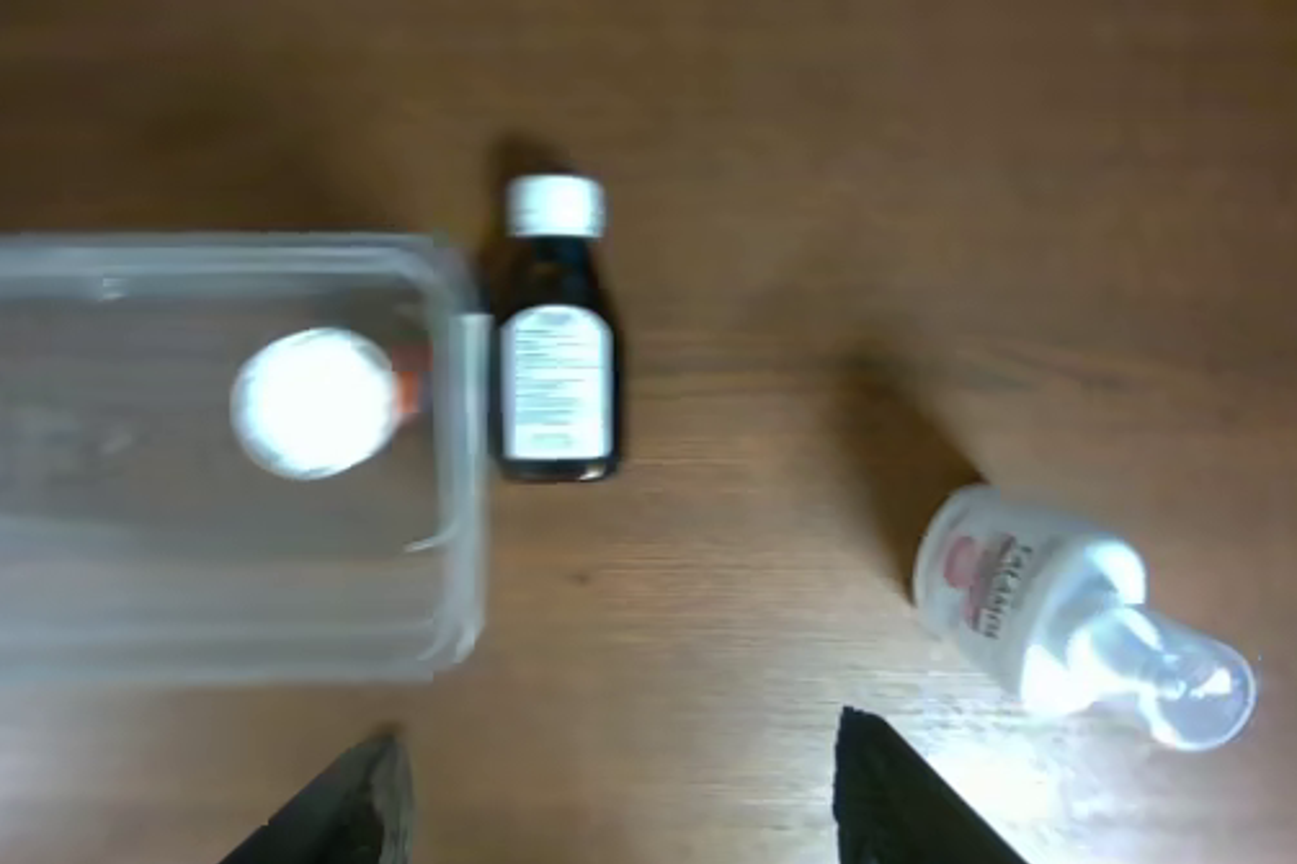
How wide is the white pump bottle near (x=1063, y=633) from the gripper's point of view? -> 2.3 in
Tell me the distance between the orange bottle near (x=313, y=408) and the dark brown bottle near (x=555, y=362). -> 4.7 in
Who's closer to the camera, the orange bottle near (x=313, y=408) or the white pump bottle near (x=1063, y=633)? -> the orange bottle
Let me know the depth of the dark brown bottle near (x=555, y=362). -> 12.0 in
